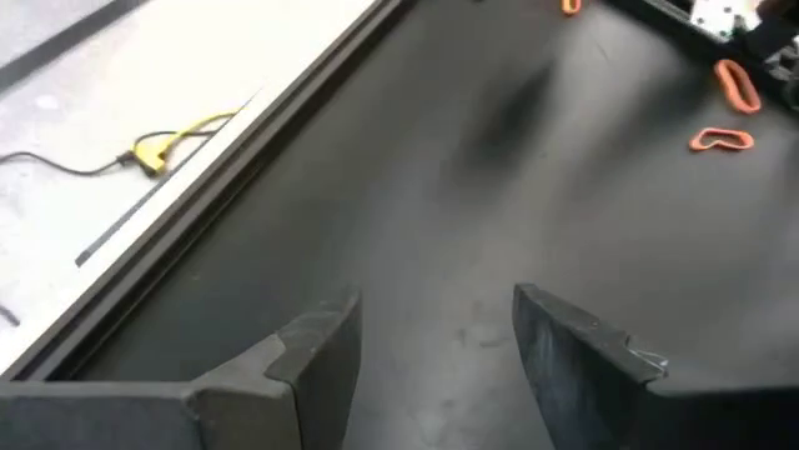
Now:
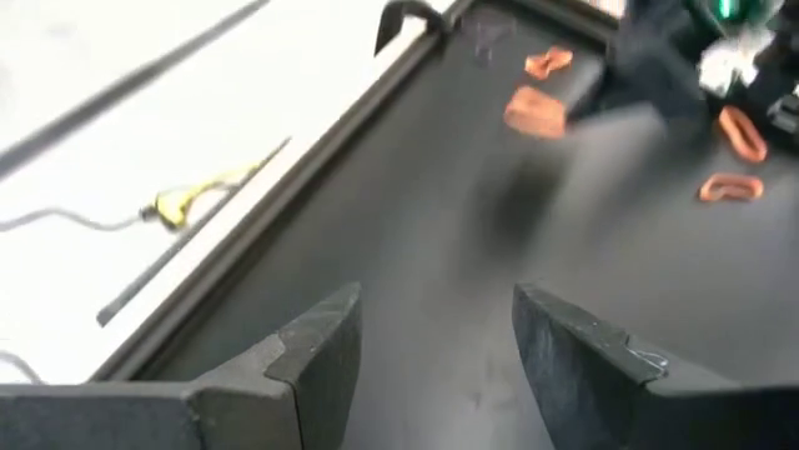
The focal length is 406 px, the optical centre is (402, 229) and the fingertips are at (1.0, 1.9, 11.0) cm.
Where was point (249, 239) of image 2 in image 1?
[217, 190]
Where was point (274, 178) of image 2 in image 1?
[241, 127]
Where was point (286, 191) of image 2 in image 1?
[257, 141]
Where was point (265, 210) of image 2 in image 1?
[232, 161]
